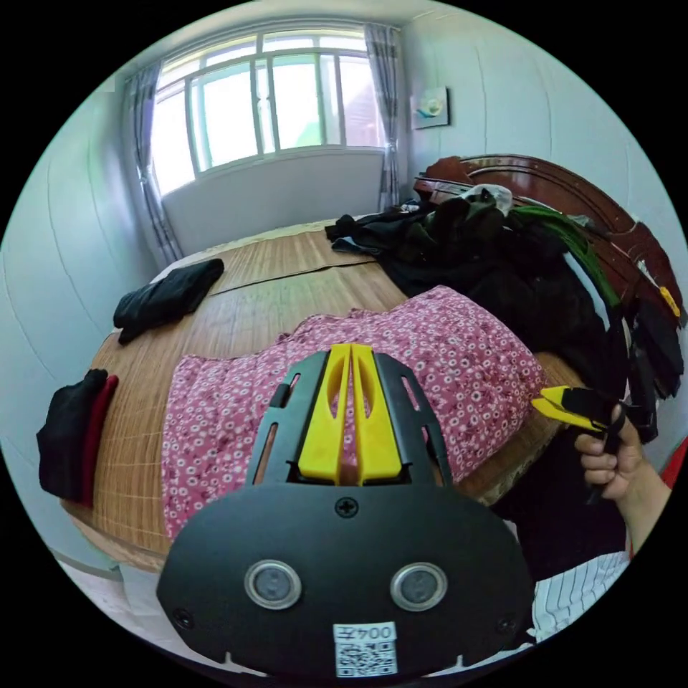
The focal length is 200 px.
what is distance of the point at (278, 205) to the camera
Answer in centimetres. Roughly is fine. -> approx. 165 cm
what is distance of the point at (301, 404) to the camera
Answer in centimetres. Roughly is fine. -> approx. 8 cm
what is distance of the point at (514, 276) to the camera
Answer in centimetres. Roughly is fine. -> approx. 42 cm
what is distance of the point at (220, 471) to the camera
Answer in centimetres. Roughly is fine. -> approx. 19 cm
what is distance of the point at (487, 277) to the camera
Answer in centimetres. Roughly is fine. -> approx. 45 cm
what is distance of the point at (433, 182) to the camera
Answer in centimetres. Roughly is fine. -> approx. 131 cm
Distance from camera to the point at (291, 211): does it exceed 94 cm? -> yes
